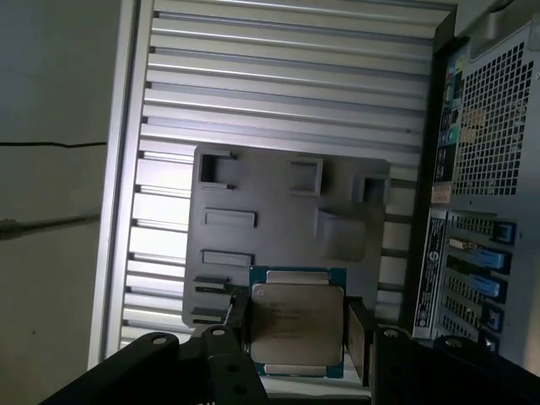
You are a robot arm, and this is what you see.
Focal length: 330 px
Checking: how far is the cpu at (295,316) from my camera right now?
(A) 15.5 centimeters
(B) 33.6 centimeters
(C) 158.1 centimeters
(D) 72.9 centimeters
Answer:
A
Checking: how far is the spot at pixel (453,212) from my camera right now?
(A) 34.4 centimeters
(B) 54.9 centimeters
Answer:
A
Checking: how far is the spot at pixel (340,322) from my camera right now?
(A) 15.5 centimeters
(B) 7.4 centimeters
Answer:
A
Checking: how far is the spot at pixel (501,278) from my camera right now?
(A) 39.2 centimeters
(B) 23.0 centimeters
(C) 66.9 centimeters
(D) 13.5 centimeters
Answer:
B
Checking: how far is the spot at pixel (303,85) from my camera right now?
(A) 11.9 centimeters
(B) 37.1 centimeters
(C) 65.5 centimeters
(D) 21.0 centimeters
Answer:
B
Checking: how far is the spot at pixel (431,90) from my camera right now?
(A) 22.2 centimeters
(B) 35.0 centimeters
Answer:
B
